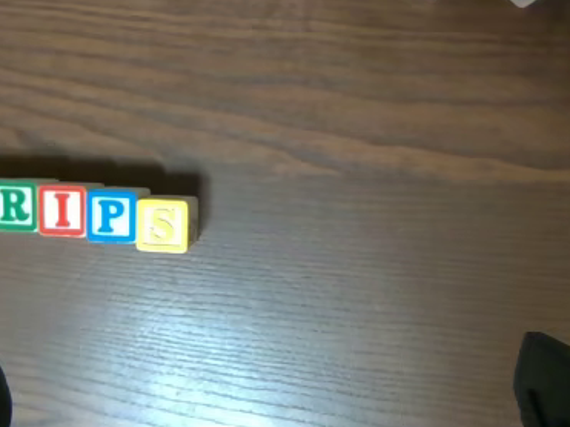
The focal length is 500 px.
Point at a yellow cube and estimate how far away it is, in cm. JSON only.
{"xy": [163, 225], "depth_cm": 28.5}
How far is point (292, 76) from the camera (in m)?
0.299
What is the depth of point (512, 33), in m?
0.284
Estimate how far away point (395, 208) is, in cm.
30.0
